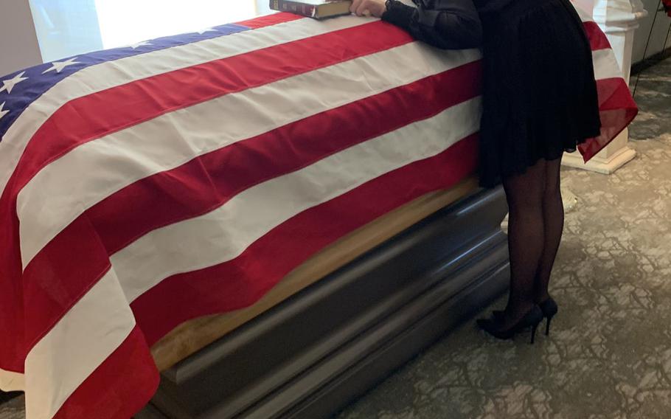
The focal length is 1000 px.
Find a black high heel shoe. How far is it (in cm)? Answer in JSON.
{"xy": [515, 327], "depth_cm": 323.4}
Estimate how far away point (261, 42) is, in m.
2.751
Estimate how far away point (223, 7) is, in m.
4.328
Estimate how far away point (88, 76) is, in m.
2.490
